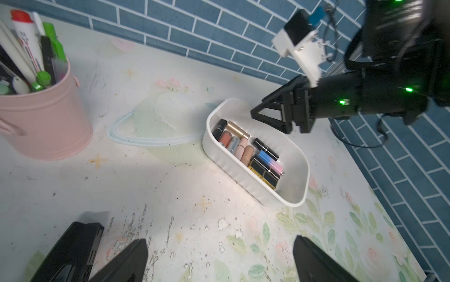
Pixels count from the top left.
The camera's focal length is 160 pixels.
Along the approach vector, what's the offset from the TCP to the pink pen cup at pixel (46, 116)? 11.4 cm
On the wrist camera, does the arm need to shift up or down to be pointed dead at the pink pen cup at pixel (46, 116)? up
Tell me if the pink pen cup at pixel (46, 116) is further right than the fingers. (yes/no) no
